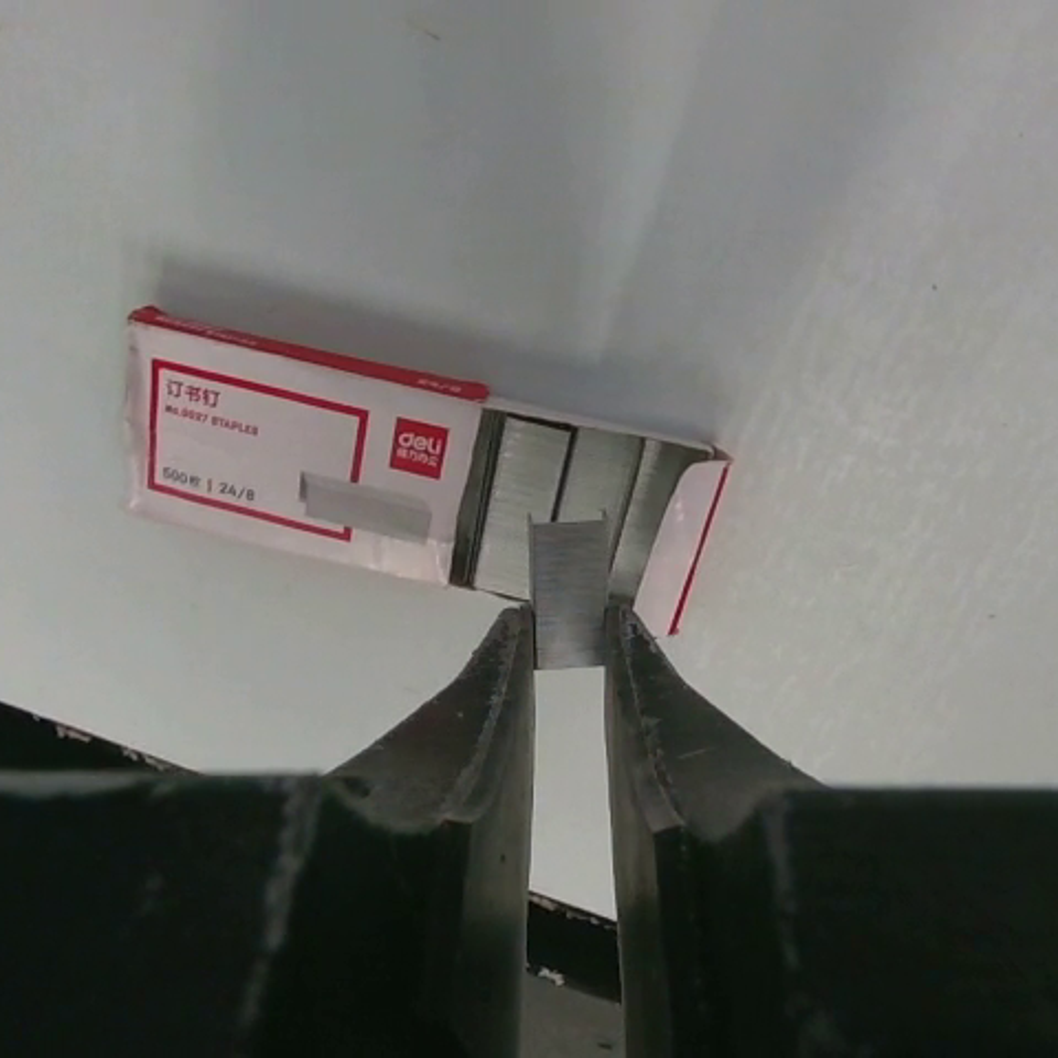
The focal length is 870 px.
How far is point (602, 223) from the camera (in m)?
0.157
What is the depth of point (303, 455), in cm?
16.8
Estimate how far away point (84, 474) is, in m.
0.185
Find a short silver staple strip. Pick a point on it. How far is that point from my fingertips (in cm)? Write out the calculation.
Where the fingertips would meet: pixel (571, 633), depth ≈ 14.9 cm
Short silver staple strip: pixel (569, 578), depth ≈ 14.8 cm
Ahead = object depth − fingertip depth = 14.8 − 14.9 = -0.1 cm
Right of the fingertips ≈ 0.0 cm
Down from the fingertips ≈ -1.0 cm
Distance = √(ahead² + right² + down²) = √((-0.1)² + 0.0² + (-1.0)²) = 1.0 cm
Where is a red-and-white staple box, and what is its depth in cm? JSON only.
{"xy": [285, 452], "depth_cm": 16.9}
